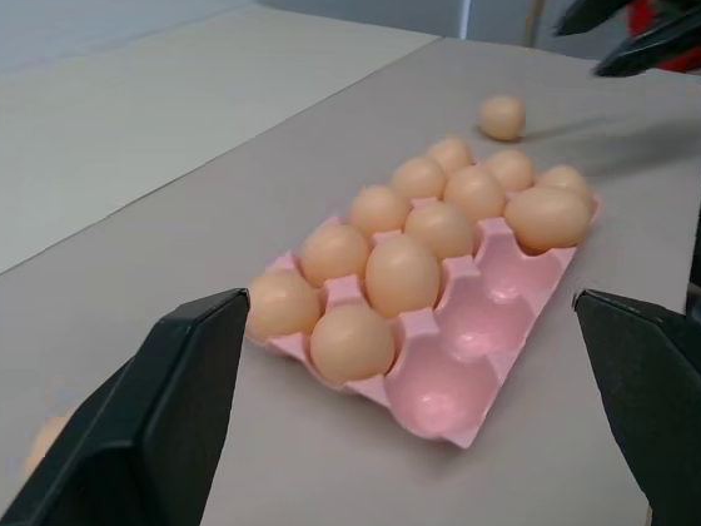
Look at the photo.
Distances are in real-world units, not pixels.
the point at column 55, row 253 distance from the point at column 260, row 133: 21.1cm.
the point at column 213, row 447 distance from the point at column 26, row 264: 29.8cm.
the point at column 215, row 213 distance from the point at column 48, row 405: 17.0cm.
